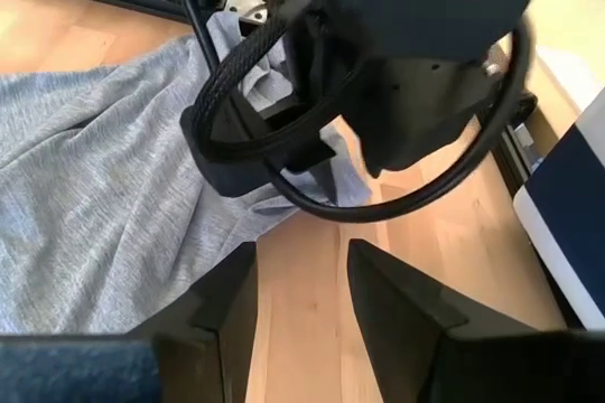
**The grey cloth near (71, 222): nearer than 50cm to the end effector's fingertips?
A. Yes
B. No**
A. Yes

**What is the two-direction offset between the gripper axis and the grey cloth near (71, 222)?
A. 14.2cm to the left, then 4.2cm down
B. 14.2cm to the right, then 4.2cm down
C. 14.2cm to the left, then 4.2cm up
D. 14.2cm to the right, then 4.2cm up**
A. 14.2cm to the left, then 4.2cm down

